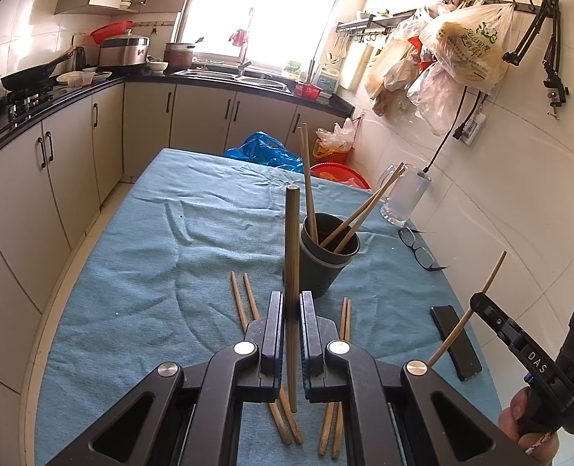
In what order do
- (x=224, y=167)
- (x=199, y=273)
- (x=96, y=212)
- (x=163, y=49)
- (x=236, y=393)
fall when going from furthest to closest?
(x=163, y=49)
(x=96, y=212)
(x=224, y=167)
(x=199, y=273)
(x=236, y=393)

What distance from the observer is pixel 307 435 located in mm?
203

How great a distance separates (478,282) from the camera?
51.7cm

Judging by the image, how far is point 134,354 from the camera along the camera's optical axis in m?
0.214

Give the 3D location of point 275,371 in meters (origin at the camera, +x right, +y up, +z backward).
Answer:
(-0.004, -0.044, -0.070)

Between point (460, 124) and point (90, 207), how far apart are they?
1.753 m

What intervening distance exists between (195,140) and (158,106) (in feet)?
1.098

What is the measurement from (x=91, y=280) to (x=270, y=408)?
0.905ft

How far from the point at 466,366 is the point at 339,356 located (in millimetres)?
429

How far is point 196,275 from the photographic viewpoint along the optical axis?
1.069 feet

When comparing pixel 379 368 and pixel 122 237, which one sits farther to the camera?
pixel 122 237

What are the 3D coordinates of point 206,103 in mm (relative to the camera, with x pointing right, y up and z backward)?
(-473, 760, -1266)

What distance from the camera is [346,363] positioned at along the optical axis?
6.9 centimetres

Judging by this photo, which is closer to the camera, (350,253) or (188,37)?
(350,253)

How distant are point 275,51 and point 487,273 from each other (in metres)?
1.987

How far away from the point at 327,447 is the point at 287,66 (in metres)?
2.102

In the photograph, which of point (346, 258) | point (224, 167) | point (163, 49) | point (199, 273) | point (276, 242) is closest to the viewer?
point (346, 258)

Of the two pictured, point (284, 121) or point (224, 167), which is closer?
point (224, 167)

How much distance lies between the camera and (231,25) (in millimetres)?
1397

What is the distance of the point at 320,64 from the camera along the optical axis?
1.559 metres

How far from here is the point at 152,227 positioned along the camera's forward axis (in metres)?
0.362

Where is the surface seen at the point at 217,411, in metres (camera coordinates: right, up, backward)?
(-0.017, -0.044, -0.048)

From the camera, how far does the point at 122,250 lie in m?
0.309
